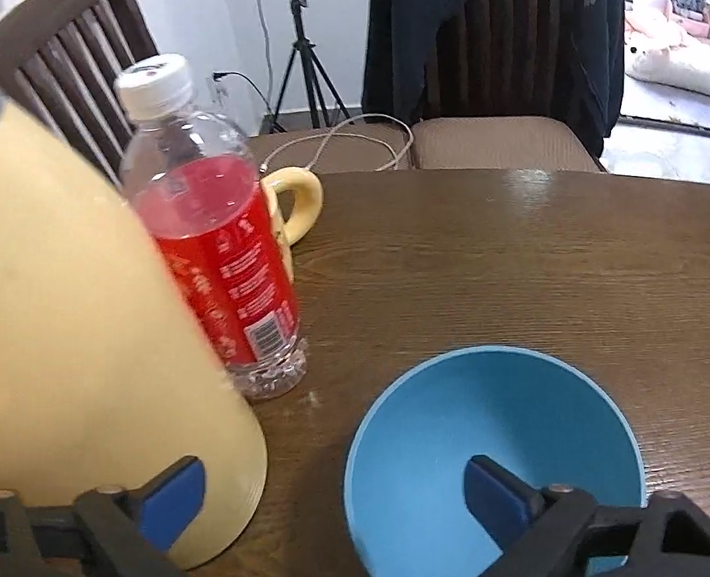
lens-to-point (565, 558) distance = 7.1 centimetres
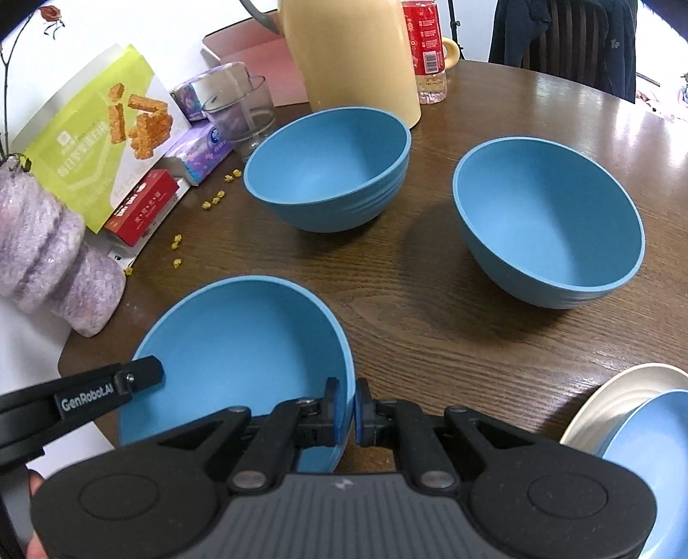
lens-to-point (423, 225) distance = 27.7 centimetres
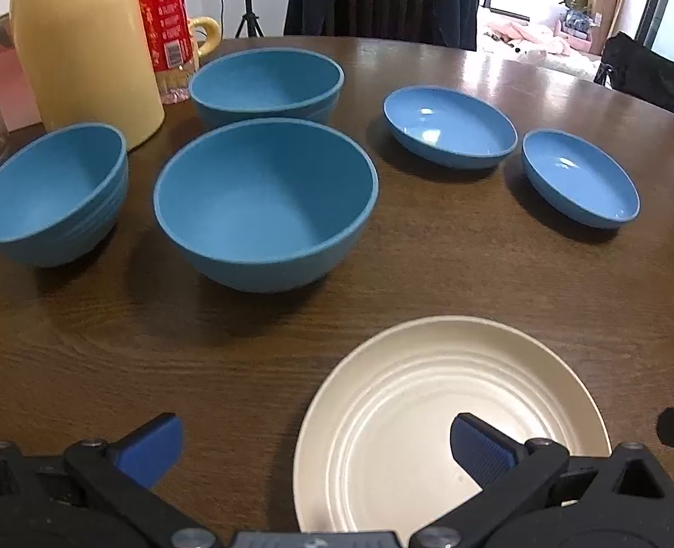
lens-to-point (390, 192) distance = 37.7 centimetres
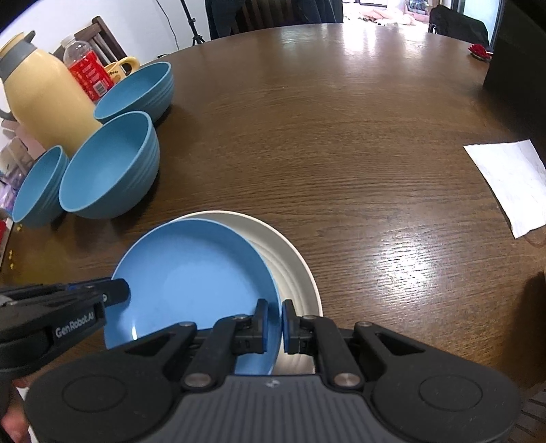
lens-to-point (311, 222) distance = 23.4 centimetres
